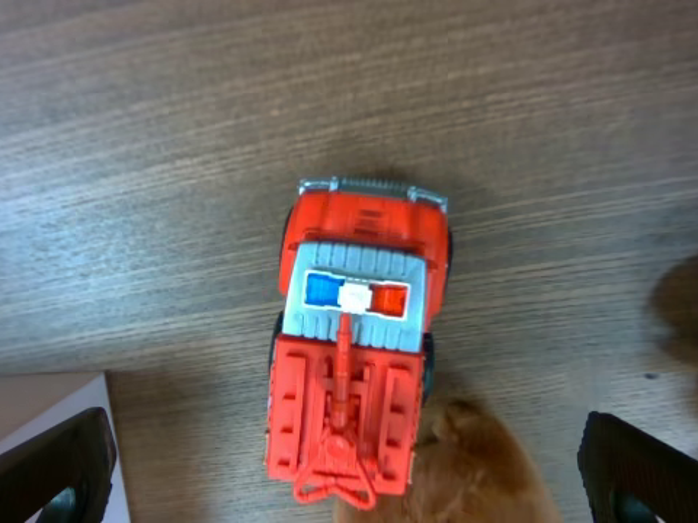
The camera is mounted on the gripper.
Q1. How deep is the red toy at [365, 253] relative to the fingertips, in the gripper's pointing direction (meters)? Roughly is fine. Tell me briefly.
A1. The approach depth from the fingertips to the red toy at [365, 253] is about 0.05 m.

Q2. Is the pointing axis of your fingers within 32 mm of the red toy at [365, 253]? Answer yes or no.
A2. Yes.

